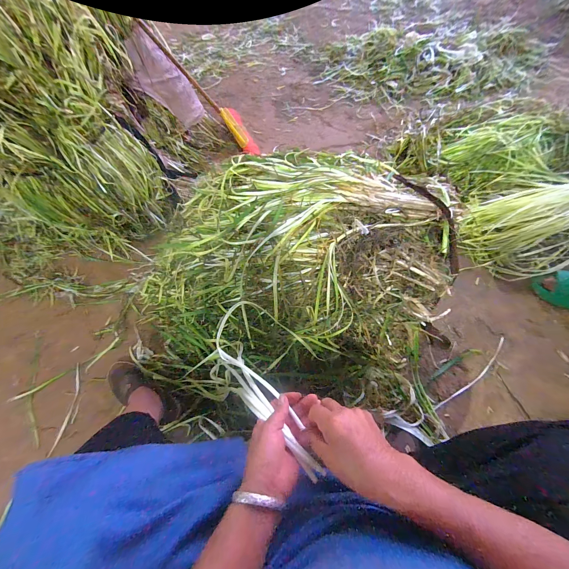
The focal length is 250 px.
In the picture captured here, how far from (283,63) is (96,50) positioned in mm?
1475

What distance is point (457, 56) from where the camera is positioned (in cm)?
140.1

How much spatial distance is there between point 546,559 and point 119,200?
1069 mm

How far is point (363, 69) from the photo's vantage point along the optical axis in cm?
152.9

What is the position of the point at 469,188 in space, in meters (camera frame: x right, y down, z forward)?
(0.717, -0.373, 0.964)

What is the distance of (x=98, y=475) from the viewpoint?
30.0 cm

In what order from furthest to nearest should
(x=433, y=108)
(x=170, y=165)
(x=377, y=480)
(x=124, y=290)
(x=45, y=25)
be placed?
(x=433, y=108) → (x=170, y=165) → (x=124, y=290) → (x=45, y=25) → (x=377, y=480)

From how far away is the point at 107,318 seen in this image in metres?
0.820

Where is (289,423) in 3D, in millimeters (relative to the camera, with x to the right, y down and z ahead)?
(8, 214, 383)

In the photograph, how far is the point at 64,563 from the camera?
0.245m

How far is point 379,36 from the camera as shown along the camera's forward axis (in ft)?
5.340

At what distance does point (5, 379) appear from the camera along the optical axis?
2.411ft

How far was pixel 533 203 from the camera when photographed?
0.792 metres

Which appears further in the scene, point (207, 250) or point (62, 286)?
point (62, 286)

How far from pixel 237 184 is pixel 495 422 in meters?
0.895

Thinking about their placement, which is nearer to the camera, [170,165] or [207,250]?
[207,250]

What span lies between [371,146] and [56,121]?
46.03 inches

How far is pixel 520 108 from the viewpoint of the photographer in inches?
39.83

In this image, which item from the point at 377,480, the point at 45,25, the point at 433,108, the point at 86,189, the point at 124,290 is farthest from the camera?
the point at 433,108

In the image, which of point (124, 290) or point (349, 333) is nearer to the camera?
point (349, 333)

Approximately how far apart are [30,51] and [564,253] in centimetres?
150.5

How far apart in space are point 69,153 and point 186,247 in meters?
0.384

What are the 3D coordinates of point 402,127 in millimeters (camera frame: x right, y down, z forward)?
(599, -794, 1259)
